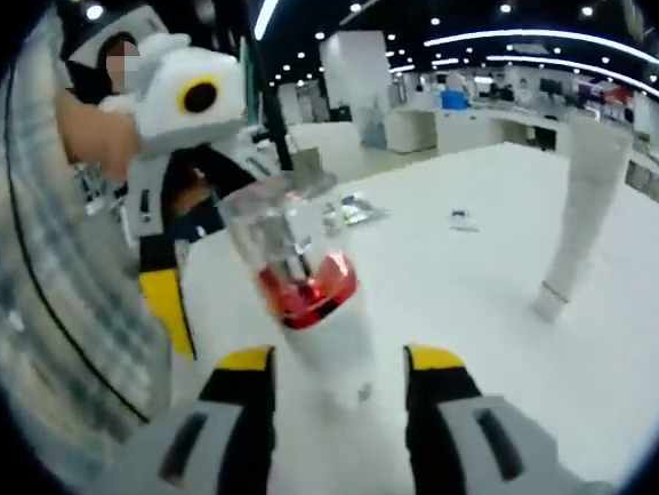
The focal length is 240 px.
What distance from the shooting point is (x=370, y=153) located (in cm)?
373.8

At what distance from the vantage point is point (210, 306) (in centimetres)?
28.7

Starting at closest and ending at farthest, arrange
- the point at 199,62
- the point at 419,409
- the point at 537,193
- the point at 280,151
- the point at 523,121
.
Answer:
the point at 419,409 → the point at 199,62 → the point at 537,193 → the point at 280,151 → the point at 523,121

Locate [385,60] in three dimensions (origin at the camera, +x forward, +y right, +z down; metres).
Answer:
(3.486, 1.041, -3.622)

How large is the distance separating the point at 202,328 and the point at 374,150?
13.759ft

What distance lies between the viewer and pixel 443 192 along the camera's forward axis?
42.2 centimetres

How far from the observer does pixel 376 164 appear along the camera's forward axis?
3188mm

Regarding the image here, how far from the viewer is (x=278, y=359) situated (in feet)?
0.675

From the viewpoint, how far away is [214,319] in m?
0.267

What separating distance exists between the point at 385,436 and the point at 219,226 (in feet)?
3.850

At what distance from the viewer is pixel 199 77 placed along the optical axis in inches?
3.66

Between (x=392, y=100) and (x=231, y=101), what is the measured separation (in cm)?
392.0

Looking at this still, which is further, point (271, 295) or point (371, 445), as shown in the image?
point (371, 445)

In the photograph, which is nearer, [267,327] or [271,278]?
[271,278]

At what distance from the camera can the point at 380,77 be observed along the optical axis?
11.960 ft

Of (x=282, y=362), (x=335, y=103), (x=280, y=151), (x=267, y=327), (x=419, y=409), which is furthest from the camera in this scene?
(x=335, y=103)

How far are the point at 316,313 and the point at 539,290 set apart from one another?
22.3 centimetres

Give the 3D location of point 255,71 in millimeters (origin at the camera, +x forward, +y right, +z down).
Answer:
(551, -230, -525)

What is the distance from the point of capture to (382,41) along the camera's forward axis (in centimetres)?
328.1

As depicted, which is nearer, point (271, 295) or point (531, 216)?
point (271, 295)

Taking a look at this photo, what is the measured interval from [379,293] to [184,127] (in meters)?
0.233

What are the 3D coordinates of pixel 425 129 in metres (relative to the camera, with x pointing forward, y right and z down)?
(3.204, 1.488, -1.842)

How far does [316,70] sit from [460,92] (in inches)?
134.13
